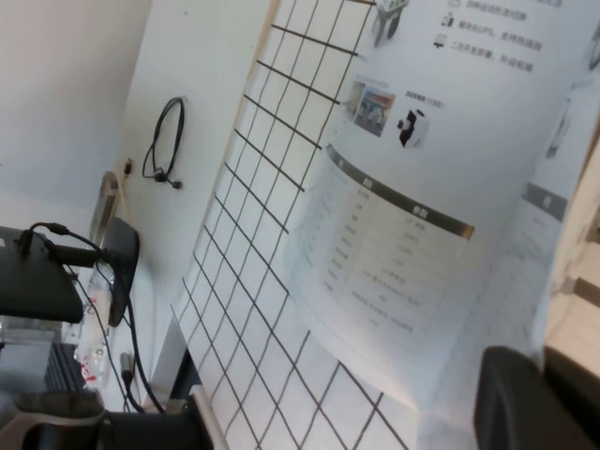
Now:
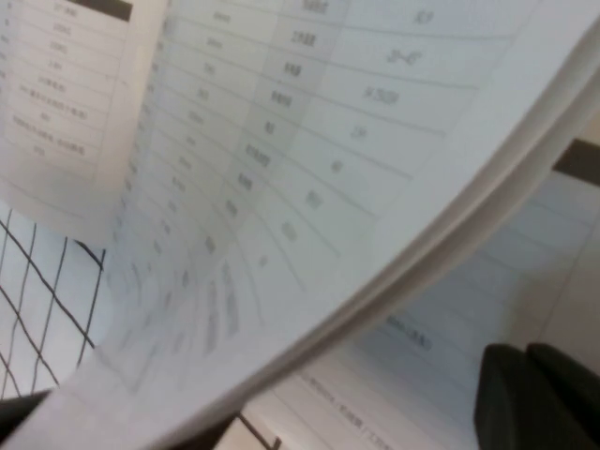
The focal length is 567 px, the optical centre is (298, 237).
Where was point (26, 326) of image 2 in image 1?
[316, 389]
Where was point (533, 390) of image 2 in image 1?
on the gripper
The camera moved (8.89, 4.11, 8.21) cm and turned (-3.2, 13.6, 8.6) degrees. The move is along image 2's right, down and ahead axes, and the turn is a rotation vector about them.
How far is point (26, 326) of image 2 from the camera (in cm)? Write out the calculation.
Match in image 1: (316, 389)
Lens distortion: small
Without the rotation = (316, 389) rotated by (3.2, -13.6, -8.6) degrees = (201, 363)
Disparity in x = 201 - 26 = 175 px
Pixels from centre = 201 - 298 = -97 px
Depth = (focal length * move right - pixels from centre * move ahead) / disparity = (567 * 8.89 - (-97) * 8.21) / 175 = (5040.63 - (-796.37)) / 175 = 5837 / 175 = 33.4 cm
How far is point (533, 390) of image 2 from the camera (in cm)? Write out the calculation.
Match in image 1: it moves with the camera, so can't triangulate
Depth by eye: about 9.5 cm
